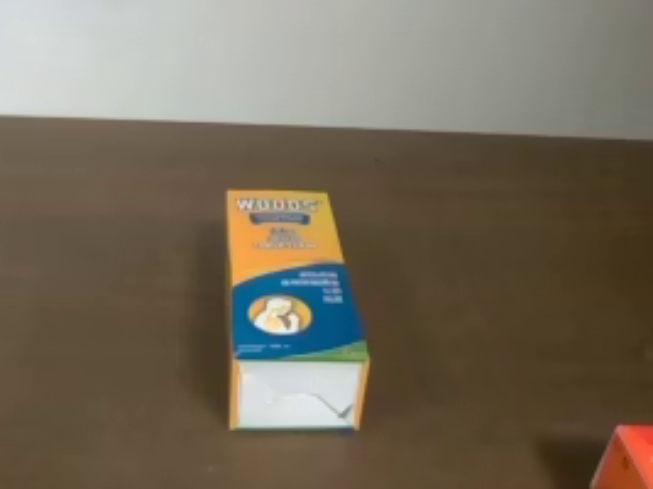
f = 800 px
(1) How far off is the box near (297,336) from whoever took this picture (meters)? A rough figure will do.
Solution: 0.33 meters
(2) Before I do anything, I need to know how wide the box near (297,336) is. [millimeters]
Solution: 56 millimeters
